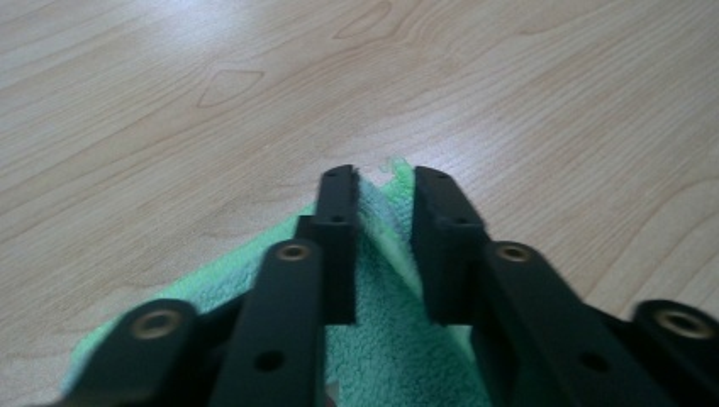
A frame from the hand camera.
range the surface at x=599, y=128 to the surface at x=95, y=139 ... 0.21 metres
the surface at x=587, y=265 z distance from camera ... 0.14 metres
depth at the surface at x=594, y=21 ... 0.19 metres
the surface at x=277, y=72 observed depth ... 0.16 metres
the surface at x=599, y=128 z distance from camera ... 0.16 metres
